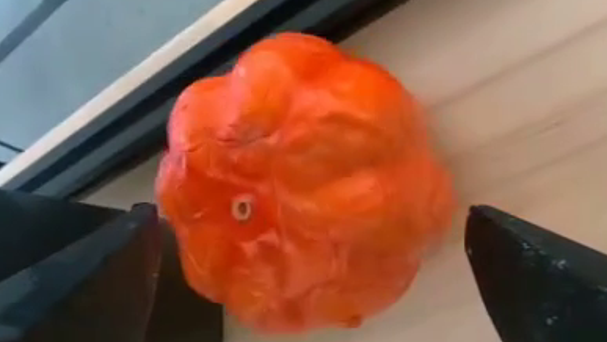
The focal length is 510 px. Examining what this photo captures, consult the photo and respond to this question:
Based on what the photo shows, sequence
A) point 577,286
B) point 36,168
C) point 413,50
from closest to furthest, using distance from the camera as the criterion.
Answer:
1. point 577,286
2. point 413,50
3. point 36,168

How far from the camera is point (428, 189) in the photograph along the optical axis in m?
0.126

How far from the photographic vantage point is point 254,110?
11.5cm

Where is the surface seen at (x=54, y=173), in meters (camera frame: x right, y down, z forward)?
(-0.110, 0.001, 0.217)

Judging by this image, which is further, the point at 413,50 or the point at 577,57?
the point at 413,50

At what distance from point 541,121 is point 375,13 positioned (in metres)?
0.061

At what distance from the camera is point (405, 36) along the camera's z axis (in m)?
0.166

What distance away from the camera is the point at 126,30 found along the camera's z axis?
1.349 m

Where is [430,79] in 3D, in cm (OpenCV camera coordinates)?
(4.0, -2.9, 16.2)

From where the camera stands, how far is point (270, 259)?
120mm

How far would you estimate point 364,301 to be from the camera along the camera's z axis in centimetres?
12.5

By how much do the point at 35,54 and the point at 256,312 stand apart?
1720mm

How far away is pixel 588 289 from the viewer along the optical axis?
0.075 m

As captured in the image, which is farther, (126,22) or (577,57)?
(126,22)

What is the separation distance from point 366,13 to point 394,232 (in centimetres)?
8.3

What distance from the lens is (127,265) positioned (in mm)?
85

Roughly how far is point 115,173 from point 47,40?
5.079 feet

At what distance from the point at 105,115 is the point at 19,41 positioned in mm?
1701

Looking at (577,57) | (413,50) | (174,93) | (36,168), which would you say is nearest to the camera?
(577,57)

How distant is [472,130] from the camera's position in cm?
15.6

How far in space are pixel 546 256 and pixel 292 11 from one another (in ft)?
0.371

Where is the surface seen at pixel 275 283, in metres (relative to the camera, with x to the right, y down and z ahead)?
(-0.007, 0.026, 0.120)

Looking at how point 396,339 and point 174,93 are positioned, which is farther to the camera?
point 174,93
